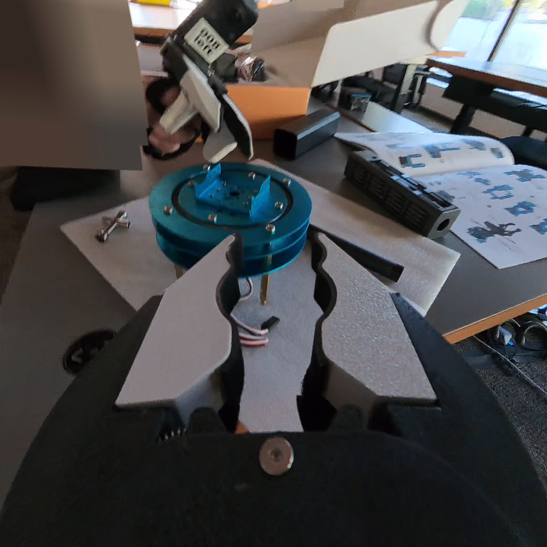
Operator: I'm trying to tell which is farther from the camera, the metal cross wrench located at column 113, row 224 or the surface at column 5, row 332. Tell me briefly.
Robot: That would be the metal cross wrench located at column 113, row 224.
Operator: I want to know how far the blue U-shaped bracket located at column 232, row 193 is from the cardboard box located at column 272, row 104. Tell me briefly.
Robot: Estimated: 341 mm.
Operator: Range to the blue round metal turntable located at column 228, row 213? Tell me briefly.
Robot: 195 mm from the camera.
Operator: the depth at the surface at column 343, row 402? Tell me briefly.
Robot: Around 72 mm.
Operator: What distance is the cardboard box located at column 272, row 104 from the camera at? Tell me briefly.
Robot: Approximately 468 mm.
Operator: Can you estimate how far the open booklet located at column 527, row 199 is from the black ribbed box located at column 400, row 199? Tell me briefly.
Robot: About 226 mm.
